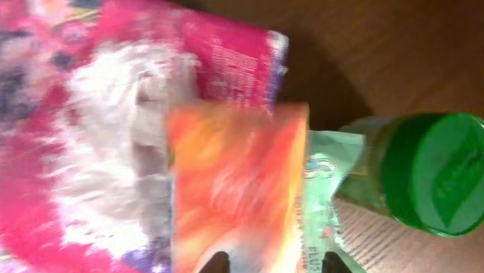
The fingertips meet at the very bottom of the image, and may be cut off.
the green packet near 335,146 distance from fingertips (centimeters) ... 9.9
